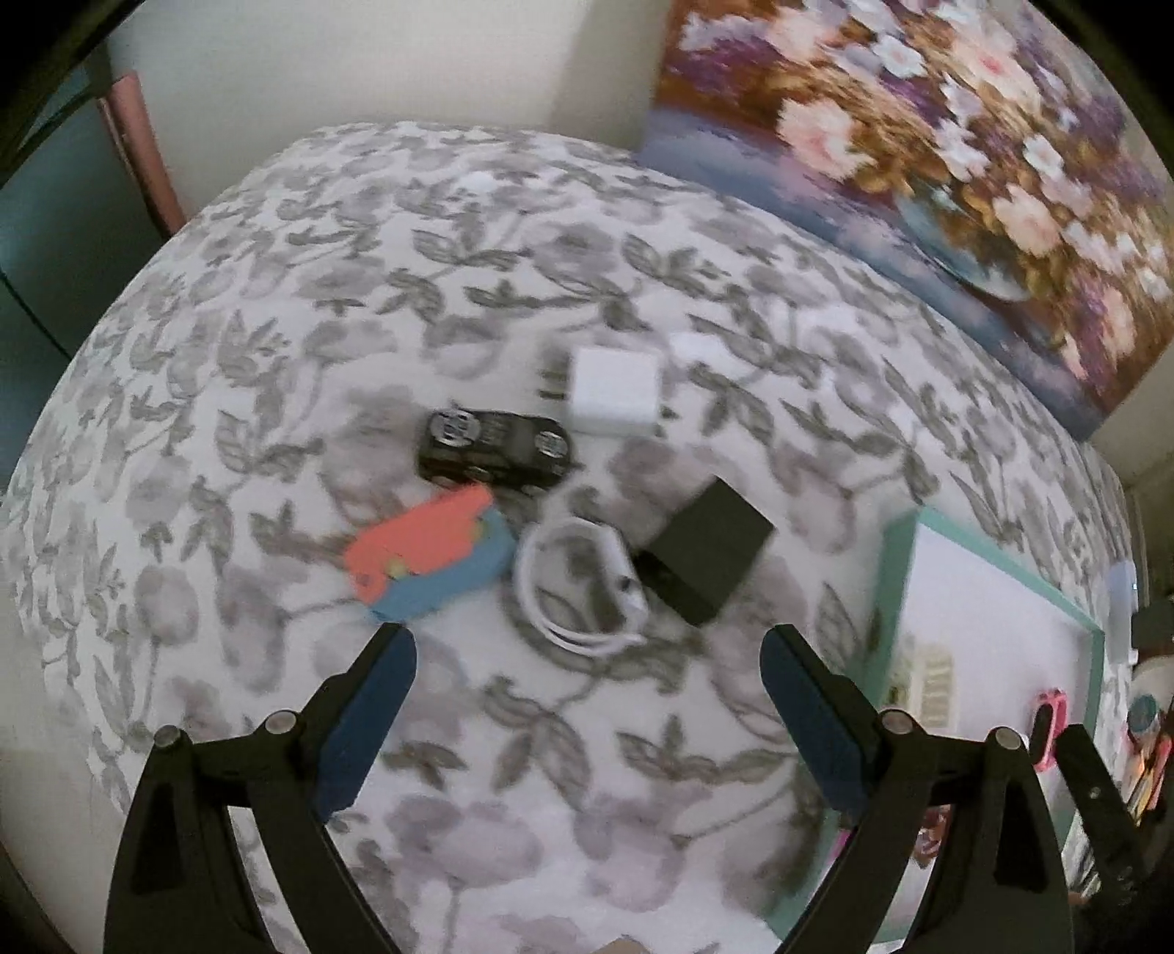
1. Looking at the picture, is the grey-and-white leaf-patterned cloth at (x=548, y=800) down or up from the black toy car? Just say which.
down
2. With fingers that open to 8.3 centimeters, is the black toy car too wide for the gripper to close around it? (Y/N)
N
